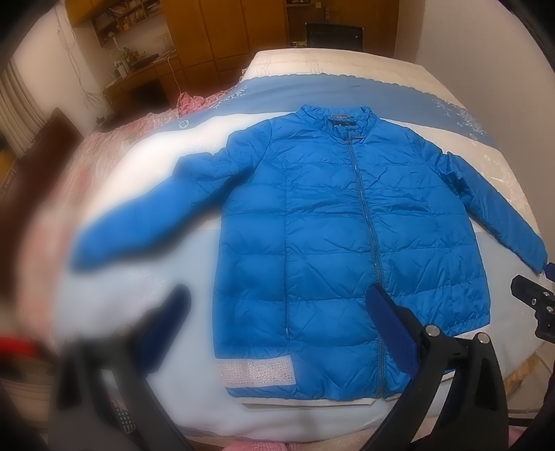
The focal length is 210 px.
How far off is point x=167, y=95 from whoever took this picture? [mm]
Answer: 1844 mm
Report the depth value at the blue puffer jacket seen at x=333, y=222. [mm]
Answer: 308 mm
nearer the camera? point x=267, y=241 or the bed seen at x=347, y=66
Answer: Point x=267, y=241
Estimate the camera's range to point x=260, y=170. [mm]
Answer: 375 mm
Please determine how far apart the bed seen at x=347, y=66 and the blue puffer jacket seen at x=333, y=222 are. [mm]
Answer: 802 mm
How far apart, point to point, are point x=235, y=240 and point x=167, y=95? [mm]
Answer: 2468 mm
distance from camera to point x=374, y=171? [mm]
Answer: 366 mm
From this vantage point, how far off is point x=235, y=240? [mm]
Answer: 310 mm
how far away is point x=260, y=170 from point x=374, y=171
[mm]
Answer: 215 mm
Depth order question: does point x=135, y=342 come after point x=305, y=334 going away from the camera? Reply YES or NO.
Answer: NO
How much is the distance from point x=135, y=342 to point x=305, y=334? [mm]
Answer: 219 mm
